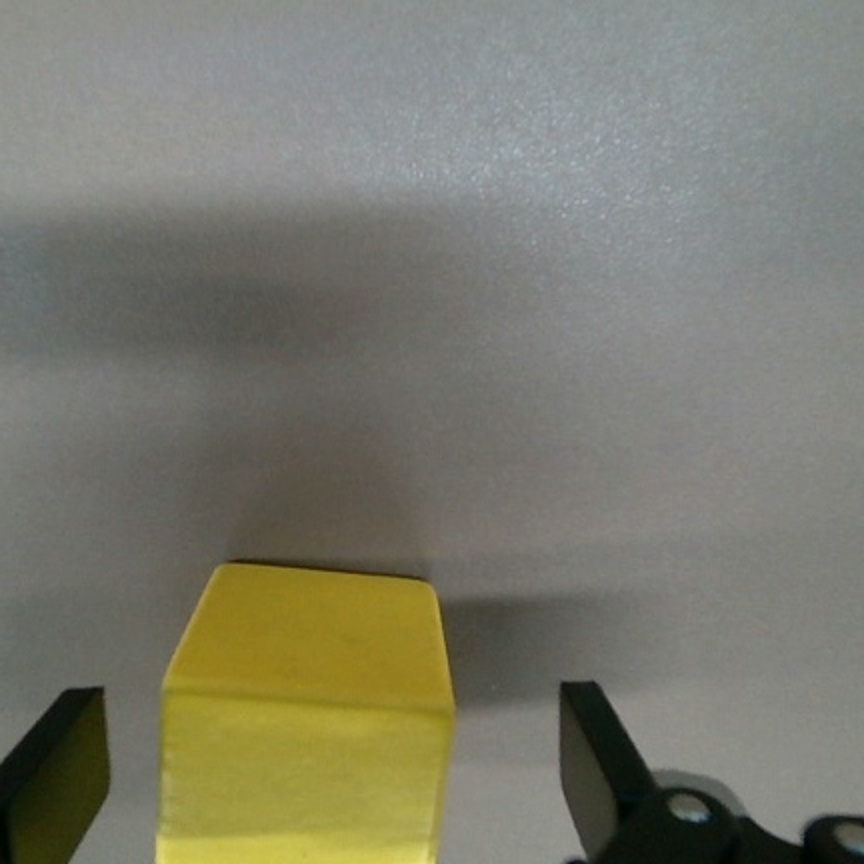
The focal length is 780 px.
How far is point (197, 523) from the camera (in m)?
0.170
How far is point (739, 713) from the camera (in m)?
0.183
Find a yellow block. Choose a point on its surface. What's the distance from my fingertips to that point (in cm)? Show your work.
Where the fingertips would meet: at (334, 698), depth ≈ 16.4 cm
Yellow block: at (307, 693), depth ≈ 13.0 cm
Forward = object depth - fingertip depth = 13.0 - 16.4 = -3.4 cm
Right of the fingertips ≈ -0.2 cm
Down from the fingertips ≈ -1.3 cm
Total distance = sqrt(forward^2 + right^2 + down^2) = sqrt((-3.4)^2 + (-0.2)^2 + (-1.3)^2) = 3.6 cm
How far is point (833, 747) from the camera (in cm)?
18.6
